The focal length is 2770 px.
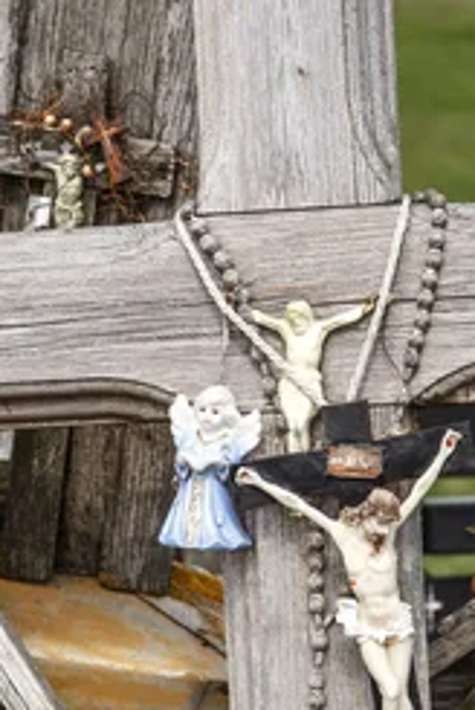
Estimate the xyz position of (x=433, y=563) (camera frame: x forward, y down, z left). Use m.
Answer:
(9.03, 0.68, -0.64)

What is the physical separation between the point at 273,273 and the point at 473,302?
0.26 m

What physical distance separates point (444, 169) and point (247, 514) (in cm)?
783

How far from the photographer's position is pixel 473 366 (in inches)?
139

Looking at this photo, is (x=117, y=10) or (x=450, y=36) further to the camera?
(x=450, y=36)

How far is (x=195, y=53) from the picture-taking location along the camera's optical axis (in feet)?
12.4

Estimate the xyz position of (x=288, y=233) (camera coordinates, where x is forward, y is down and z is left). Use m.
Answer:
(3.54, -0.16, -0.06)

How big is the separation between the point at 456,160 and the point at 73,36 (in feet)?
24.5

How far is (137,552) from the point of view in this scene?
4.26 m

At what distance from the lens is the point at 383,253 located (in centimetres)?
354

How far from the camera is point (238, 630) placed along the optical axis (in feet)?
11.7

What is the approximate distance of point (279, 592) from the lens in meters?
3.56

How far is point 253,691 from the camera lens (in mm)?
3559

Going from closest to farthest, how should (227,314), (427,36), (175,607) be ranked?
(227,314) < (175,607) < (427,36)

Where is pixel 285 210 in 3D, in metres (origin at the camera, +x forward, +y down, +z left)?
(3.56, -0.19, -0.06)

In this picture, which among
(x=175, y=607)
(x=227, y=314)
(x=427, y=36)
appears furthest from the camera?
(x=427, y=36)

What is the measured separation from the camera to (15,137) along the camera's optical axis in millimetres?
4148

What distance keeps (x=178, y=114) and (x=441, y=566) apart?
205 inches

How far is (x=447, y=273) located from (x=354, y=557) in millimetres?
384

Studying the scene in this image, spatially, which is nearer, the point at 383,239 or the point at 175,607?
the point at 383,239

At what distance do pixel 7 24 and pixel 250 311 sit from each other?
32.5 inches

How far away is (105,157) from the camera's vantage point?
4112 millimetres

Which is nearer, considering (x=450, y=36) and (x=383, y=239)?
(x=383, y=239)
